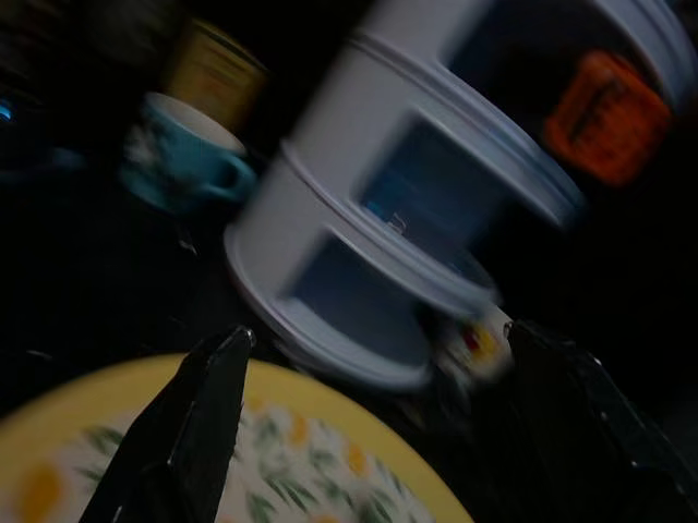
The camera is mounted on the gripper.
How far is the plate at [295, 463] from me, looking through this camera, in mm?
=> Roughly 206 millimeters.
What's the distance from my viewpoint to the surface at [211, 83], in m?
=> Roughly 0.409 meters.
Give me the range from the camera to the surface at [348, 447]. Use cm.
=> Roughly 22.8 centimeters.
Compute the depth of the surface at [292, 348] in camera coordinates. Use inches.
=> Roughly 13.5 inches.
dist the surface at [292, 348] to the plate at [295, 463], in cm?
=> Roughly 14.0 centimeters.
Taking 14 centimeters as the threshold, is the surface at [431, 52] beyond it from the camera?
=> Yes.
